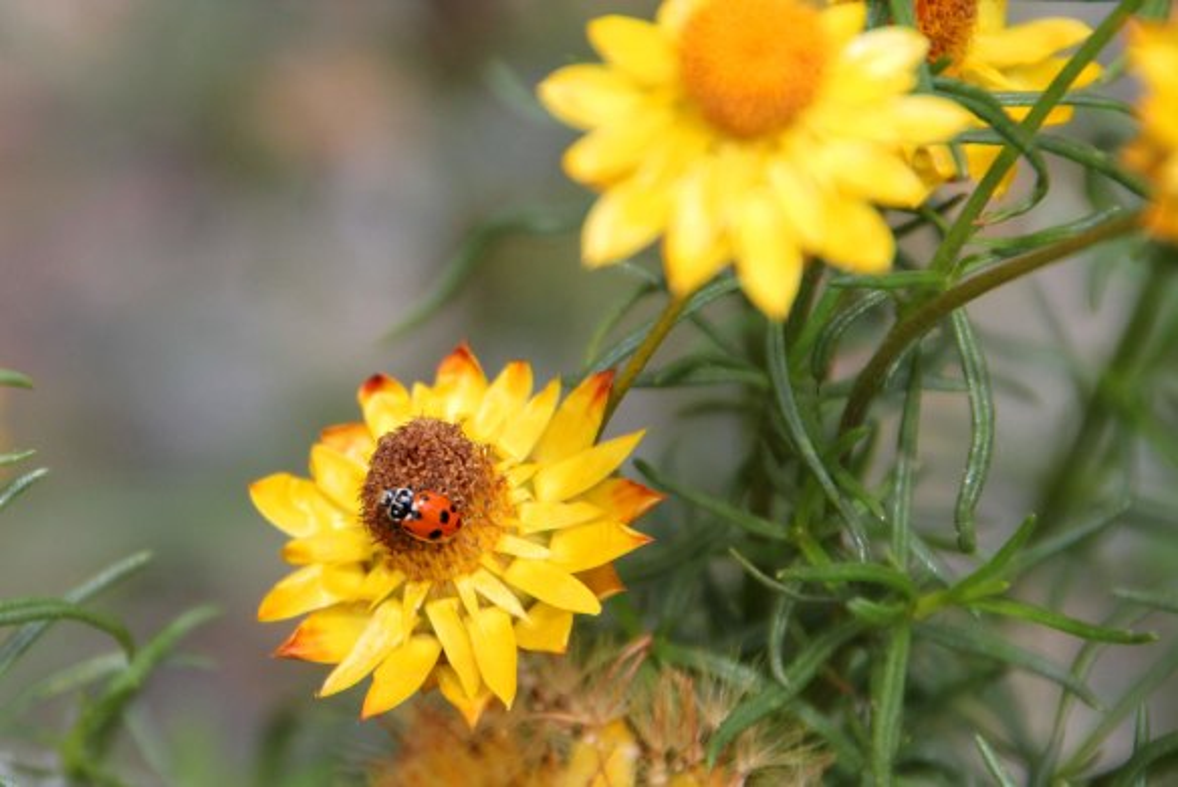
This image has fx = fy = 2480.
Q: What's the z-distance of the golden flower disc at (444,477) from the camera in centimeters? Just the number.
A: 15.4
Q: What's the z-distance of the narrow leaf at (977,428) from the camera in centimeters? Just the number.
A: 15.7
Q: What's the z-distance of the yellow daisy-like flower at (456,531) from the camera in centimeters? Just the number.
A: 15.4
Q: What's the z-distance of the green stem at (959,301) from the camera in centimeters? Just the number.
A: 14.4
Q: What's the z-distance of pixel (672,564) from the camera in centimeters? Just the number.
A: 17.4
